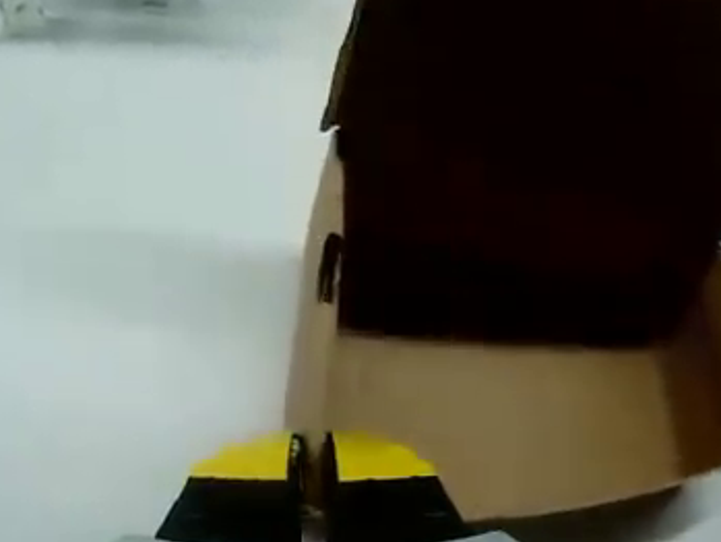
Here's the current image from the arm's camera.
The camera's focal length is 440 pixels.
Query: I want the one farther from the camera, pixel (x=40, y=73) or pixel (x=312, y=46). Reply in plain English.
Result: My answer is pixel (x=312, y=46).
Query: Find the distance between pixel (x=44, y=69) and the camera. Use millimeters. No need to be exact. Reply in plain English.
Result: Maybe 299 millimetres.
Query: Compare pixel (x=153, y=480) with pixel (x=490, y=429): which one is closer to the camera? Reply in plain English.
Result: Should be pixel (x=153, y=480).
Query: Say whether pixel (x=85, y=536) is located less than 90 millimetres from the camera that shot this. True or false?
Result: False
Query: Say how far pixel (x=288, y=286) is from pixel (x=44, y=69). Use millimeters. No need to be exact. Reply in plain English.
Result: Roughly 325 millimetres.
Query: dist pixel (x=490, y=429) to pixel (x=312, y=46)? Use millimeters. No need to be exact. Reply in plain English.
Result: roughly 394 millimetres
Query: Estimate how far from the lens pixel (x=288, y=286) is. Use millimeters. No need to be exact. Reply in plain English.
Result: Around 242 millimetres.
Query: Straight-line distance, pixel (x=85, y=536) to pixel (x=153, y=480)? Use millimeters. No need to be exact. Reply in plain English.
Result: It comes to 44 millimetres.
